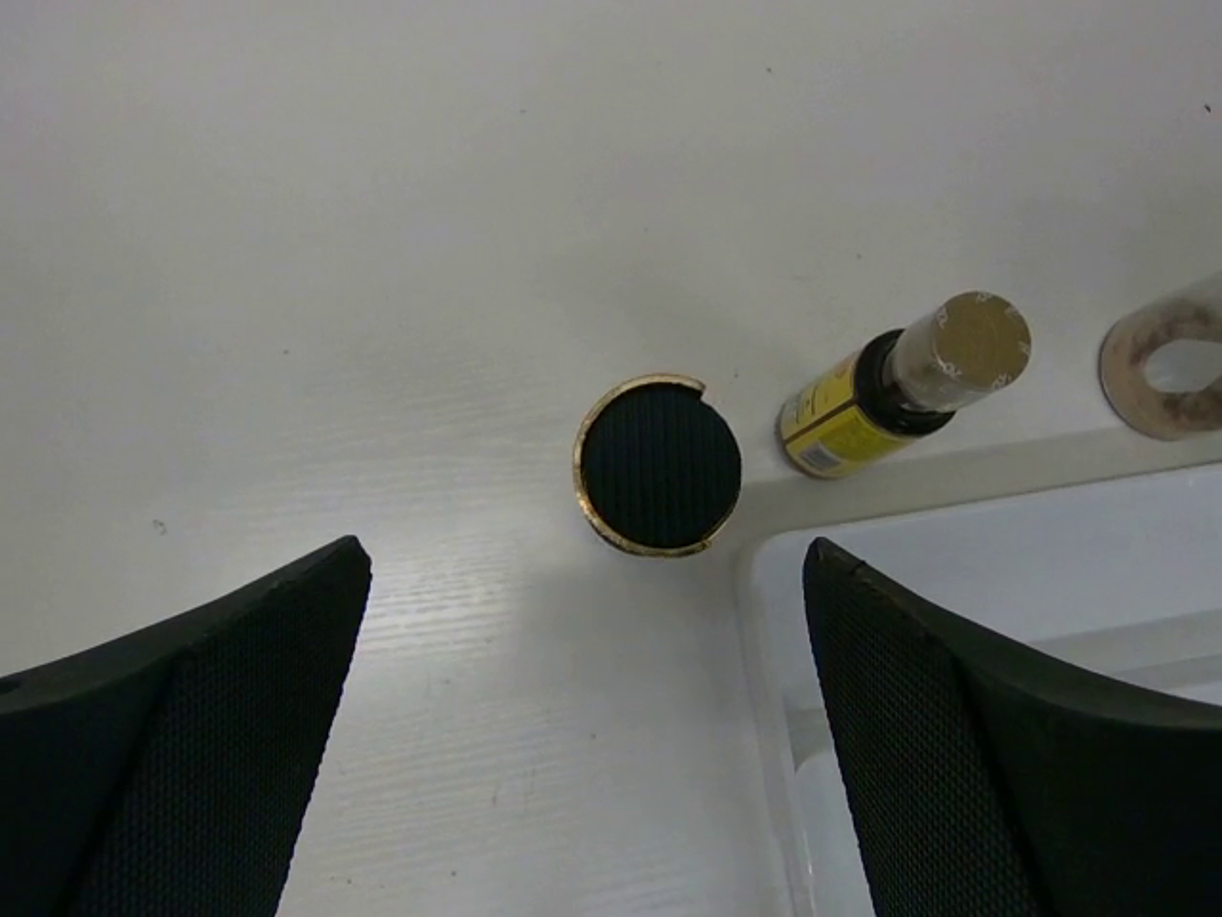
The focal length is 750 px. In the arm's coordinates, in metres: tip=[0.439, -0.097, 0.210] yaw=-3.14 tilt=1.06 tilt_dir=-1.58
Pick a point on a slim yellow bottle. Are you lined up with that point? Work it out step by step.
Slim yellow bottle: pixel (892, 392)
Going straight down, the gripper lands at: (587, 578)
Offset right in the image: about 0.094 m
Offset up in the image: about 0.054 m
Image right, in the arm's axes = (cos(yaw), sin(yaw)) = (cos(-3.14), sin(-3.14)) = (-1.000, -0.002)
Image up, in the arm's axes = (-sin(yaw), cos(yaw)) = (0.002, -1.000)
Move = offset right * image right + offset up * image up = 0.094 * (-1.000, -0.002) + 0.054 * (0.002, -1.000) = (-0.094, -0.054) m
Goal = tip + move = (0.439, -0.097) + (-0.094, -0.054) = (0.345, -0.151) m
Length of the move = sqrt((-0.094)^2 + (-0.054)^2) = 0.108 m
Lined up (within 0.02 m)? 0.108 >= 0.02, so no
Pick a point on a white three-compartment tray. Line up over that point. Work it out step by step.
White three-compartment tray: pixel (1100, 574)
Going straight down, the gripper lands at: (587, 578)
Offset right in the image: about 0.235 m
Offset up in the image: about 0.004 m
Image right, in the arm's axes = (cos(yaw), sin(yaw)) = (cos(-3.14), sin(-3.14)) = (-1.000, -0.002)
Image up, in the arm's axes = (-sin(yaw), cos(yaw)) = (0.002, -1.000)
Move = offset right * image right + offset up * image up = 0.235 * (-1.000, -0.002) + 0.004 * (0.002, -1.000) = (-0.235, -0.004) m
Goal = tip + move = (0.439, -0.097) + (-0.235, -0.004) = (0.204, -0.101) m
Length of the move = sqrt((-0.235)^2 + (-0.004)^2) = 0.235 m
Lined up before the move (within 0.02 m)? 0.235 >= 0.02, so no
